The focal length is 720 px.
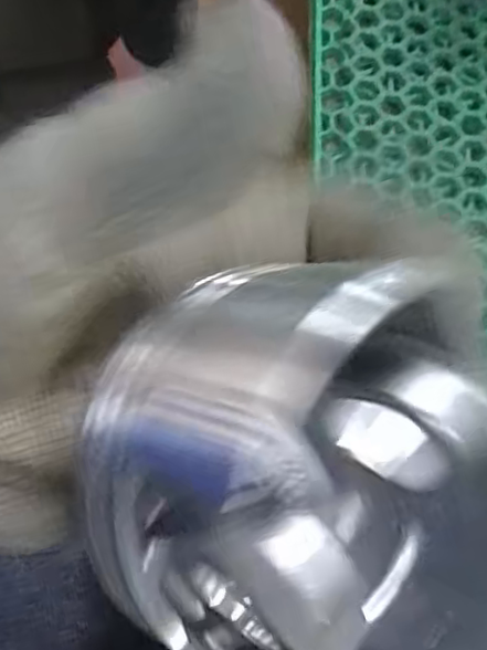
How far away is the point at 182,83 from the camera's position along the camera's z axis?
113mm

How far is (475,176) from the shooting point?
11.69 inches

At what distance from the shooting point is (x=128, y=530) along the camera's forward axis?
0.370 feet

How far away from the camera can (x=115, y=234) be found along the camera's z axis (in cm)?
11.7

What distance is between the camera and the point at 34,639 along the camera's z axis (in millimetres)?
351

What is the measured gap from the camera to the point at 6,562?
35.8 cm
